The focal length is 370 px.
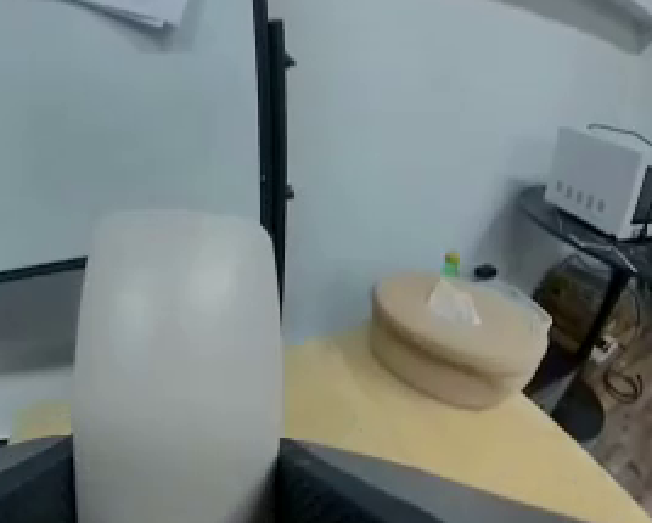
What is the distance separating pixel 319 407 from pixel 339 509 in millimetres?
399

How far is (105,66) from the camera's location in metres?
0.375

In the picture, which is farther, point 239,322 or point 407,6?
point 407,6

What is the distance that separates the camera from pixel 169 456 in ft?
0.225

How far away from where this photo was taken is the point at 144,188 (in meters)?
0.466

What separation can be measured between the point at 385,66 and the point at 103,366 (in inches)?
40.61

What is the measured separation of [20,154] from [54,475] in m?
0.486

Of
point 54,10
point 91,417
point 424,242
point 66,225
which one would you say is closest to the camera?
point 91,417

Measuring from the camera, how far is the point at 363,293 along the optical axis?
48.29 inches

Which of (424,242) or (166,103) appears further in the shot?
(424,242)

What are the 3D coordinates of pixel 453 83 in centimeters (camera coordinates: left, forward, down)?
(-39.1, 106.5, -50.3)

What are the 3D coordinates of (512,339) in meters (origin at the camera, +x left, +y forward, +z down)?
(-0.236, 0.470, 0.093)

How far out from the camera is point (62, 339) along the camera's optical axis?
74.4 centimetres

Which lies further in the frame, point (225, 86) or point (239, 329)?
point (225, 86)

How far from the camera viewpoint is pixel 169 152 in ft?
1.521

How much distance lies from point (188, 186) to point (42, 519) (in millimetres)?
498

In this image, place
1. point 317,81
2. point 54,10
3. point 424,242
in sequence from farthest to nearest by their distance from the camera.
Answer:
point 424,242 → point 317,81 → point 54,10

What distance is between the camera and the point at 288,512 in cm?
8.1

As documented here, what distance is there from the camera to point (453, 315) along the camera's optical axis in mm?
494

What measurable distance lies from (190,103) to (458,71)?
0.895 metres

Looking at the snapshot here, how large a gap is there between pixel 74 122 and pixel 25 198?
0.420ft

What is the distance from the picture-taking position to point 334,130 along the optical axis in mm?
932

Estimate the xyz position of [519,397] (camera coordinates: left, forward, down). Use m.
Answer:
(-0.270, 0.496, 0.176)
